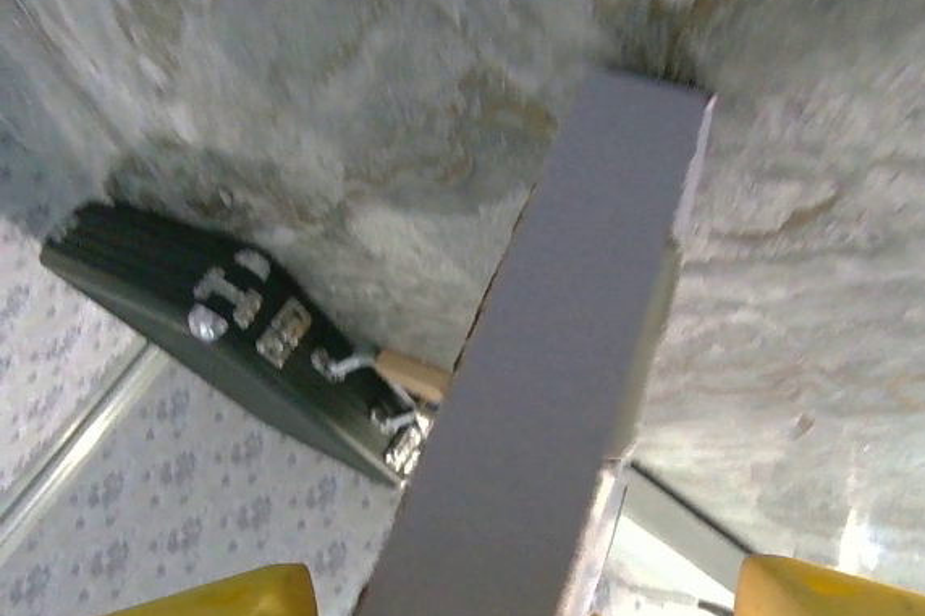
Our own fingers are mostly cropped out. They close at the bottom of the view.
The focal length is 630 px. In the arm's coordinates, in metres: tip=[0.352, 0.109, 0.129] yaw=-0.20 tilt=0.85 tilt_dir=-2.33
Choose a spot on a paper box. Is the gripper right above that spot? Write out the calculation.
Paper box: pixel (542, 432)
Where the gripper would land: (794, 92)
Error right in the picture ~ -0.012 m
Error up in the picture ~ -0.014 m
Picture right, in the arm's axes = (cos(yaw), sin(yaw)) = (cos(-0.20), sin(-0.20)) = (0.980, -0.199)
Picture up, in the arm's axes = (-sin(yaw), cos(yaw)) = (0.199, 0.980)
Move = error right * picture right + error up * picture up = -0.012 * (0.980, -0.199) + (-0.014) * (0.199, 0.980) = (-0.015, -0.011) m
New position = tip + move = (0.352, 0.109) + (-0.015, -0.011) = (0.337, 0.098) m
Distance to move = sqrt((-0.015)**2 + (-0.011)**2) = 0.019 m
Lined up (within 0.02 m)? 0.019 < 0.02, so yes
